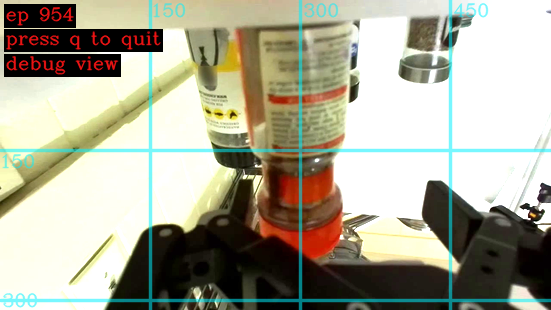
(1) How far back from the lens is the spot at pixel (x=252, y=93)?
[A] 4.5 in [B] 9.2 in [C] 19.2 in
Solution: [A] 4.5 in
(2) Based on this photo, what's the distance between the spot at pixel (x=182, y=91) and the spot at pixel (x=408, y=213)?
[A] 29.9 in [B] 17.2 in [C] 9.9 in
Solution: [A] 29.9 in
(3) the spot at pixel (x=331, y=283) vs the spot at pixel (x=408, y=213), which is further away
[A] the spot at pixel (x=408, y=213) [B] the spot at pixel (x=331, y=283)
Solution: [A] the spot at pixel (x=408, y=213)
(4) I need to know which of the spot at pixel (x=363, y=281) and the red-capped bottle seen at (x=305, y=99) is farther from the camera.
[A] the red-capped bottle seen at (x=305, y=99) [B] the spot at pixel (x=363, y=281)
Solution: [A] the red-capped bottle seen at (x=305, y=99)
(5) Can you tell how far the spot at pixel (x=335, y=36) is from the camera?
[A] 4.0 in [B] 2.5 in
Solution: [A] 4.0 in
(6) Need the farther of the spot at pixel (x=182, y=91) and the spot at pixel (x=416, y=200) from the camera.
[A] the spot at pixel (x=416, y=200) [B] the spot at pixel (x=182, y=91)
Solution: [A] the spot at pixel (x=416, y=200)
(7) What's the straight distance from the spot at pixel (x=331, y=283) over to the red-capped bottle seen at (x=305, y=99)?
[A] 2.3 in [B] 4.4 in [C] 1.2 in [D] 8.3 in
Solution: [A] 2.3 in
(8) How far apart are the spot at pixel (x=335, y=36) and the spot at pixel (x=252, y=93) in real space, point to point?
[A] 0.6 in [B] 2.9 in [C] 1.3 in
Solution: [C] 1.3 in
